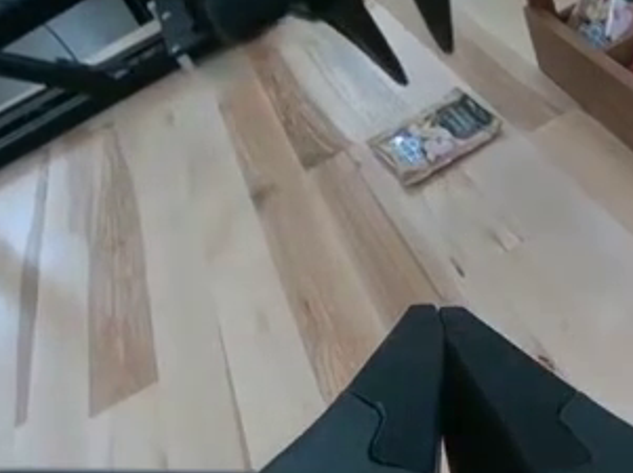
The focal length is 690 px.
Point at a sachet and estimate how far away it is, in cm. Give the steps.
Position in the image: (436, 135)
Edge pixels: (385, 166), (487, 107)
Apparent size = sqrt((487 - 385)^2 + (166 - 107)^2) = 118 px
Real size: about 8.0 cm
Depth = focal length * real size / apparent size = 690 * 8.0 / 118 = 46.8 cm
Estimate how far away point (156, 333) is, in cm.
42.5
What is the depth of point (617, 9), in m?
0.402
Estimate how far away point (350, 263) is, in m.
0.404
